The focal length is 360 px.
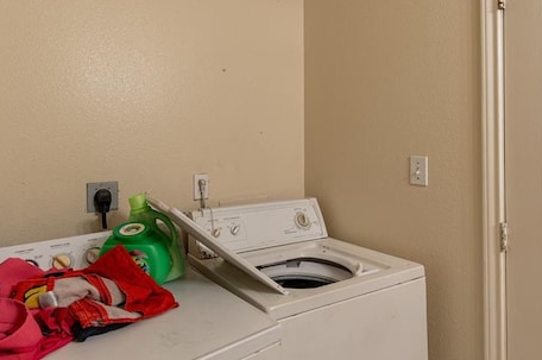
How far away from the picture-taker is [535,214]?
1.25 m

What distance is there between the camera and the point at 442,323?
1540 mm

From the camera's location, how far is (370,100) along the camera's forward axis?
1748 millimetres

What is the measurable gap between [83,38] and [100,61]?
0.11m

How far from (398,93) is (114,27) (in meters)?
1.32

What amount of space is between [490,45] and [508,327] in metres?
1.02

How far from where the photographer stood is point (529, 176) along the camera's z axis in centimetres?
125

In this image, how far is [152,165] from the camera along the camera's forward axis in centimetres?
168

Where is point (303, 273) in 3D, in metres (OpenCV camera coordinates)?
(0.15, 0.43, 1.69)

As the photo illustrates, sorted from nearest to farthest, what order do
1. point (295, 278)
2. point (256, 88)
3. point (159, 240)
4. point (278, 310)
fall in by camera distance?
point (278, 310) → point (159, 240) → point (295, 278) → point (256, 88)

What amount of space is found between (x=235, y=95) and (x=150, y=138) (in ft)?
1.72

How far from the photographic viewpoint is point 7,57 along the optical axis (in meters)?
1.33

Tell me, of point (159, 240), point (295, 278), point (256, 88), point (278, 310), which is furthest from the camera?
point (256, 88)

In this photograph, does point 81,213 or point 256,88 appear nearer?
point 81,213

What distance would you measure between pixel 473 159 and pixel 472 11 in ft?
1.84

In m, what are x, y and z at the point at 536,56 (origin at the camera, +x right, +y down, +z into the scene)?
(0.89, -0.42, 1.20)

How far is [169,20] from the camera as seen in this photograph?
1683 mm

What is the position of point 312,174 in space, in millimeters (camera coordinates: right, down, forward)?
(242, -40, 2144)

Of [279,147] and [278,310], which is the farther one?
[279,147]

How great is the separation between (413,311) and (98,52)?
1674mm

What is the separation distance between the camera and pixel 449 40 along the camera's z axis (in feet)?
4.64

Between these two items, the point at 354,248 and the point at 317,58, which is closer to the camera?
the point at 354,248

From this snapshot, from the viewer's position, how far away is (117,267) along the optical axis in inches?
45.4
